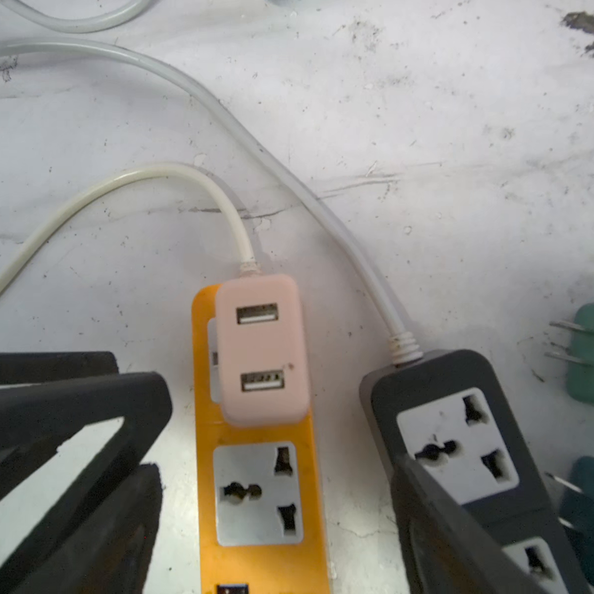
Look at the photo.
In the tool frame, the up-or-down offset from the tool line to the orange power strip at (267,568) is 57 mm down.
Ignoring sideways offset, the orange power strip is ahead of the fingertips along the gripper's axis by 6 mm.
The lateral move that lines the hand up with the orange power strip is 1 mm left.
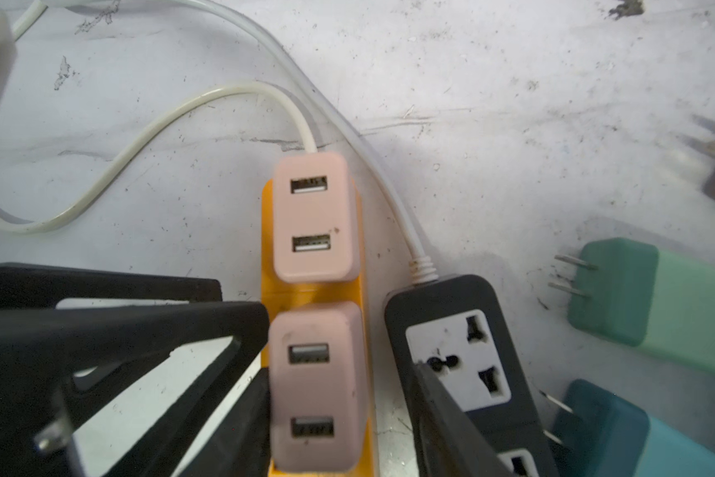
In the tool frame, the up-or-down offset from the tool line to the green adapter is 9 mm up.
Ignoring sideways offset, the green adapter is ahead of the fingertips along the gripper's axis by 24 mm.
The lateral move that lines the hand up with the green adapter is 128 mm right.
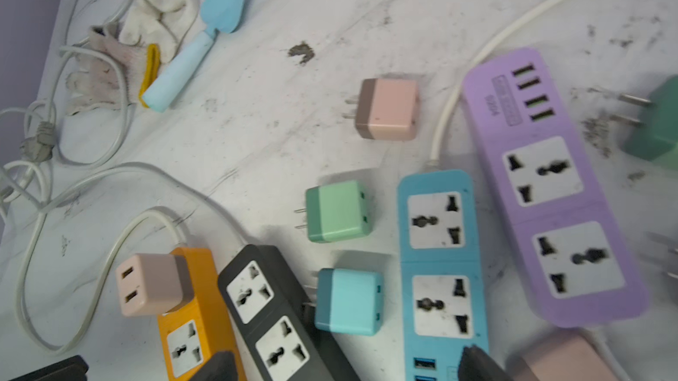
Ignoring sideways offset, the purple socket strip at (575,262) is ahead of the fingertips along the gripper's axis by 65 mm.
The lateral move that lines the hand up with the purple socket strip is 128 mm right.
